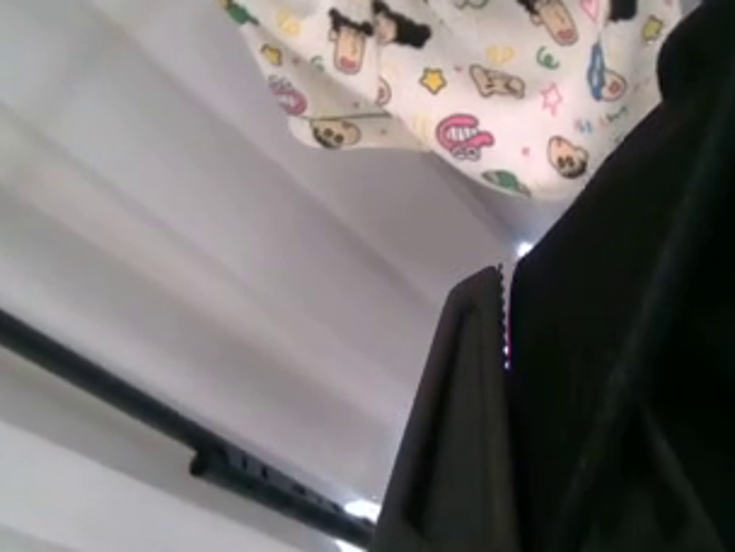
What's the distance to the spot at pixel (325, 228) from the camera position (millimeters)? ~1269 mm.
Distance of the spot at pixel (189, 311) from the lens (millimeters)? ~1190 mm.
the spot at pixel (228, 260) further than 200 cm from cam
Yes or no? No.
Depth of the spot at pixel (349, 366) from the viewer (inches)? ~55.3 in.
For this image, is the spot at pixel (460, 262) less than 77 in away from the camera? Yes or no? Yes.
